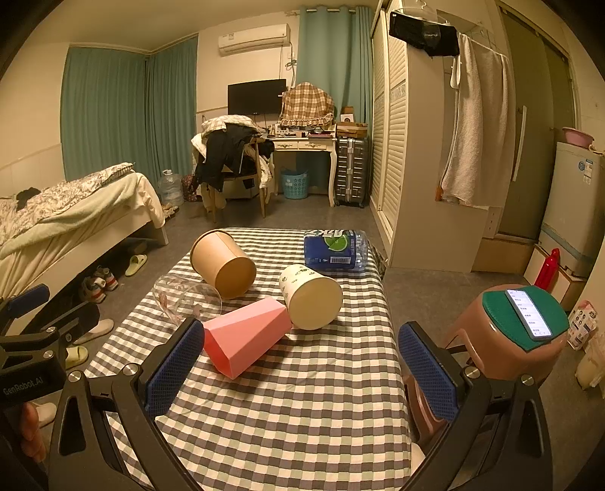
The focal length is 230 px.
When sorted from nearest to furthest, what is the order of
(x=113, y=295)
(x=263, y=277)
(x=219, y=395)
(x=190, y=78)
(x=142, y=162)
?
1. (x=219, y=395)
2. (x=263, y=277)
3. (x=113, y=295)
4. (x=190, y=78)
5. (x=142, y=162)

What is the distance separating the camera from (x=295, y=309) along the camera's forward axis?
268 mm

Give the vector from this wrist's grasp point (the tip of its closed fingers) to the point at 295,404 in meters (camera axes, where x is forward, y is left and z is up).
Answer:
(0.068, 0.008, -0.113)

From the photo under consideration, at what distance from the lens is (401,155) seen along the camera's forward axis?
49.01 inches

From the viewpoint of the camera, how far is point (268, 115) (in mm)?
2374

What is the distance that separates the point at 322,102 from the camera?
2.137 metres

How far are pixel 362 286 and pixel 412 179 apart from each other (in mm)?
957

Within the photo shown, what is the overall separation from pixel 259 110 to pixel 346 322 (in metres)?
2.756

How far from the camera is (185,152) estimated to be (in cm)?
282.4

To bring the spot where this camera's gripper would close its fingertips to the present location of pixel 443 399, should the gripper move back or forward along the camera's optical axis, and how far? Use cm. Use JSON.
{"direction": "back", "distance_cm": 6.9}

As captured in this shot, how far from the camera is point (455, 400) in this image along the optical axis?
54 millimetres

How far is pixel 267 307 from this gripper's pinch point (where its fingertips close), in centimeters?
13.8

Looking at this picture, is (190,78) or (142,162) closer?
(190,78)

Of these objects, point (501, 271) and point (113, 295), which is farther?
point (501, 271)

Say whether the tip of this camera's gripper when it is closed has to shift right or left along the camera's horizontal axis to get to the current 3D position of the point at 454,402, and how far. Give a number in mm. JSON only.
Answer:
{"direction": "right", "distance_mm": 49}

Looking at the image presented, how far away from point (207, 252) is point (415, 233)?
3.901 ft

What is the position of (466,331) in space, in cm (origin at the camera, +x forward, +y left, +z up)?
(39.9, -36.1, -16.9)

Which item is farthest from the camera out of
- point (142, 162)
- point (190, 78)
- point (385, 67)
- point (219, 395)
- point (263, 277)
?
point (142, 162)

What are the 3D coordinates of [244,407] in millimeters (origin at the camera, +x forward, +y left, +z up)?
(192, 58, -154)

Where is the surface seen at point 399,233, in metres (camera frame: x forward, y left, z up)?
(1.240, -0.546, 0.113)

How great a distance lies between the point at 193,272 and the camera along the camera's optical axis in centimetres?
40.8

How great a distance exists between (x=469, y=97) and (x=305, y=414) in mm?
1385

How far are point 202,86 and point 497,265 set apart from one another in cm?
373.1

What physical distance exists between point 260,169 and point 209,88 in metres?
1.774

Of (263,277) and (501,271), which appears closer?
(263,277)

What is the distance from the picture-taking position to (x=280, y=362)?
0.807 ft

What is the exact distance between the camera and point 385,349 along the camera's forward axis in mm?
252
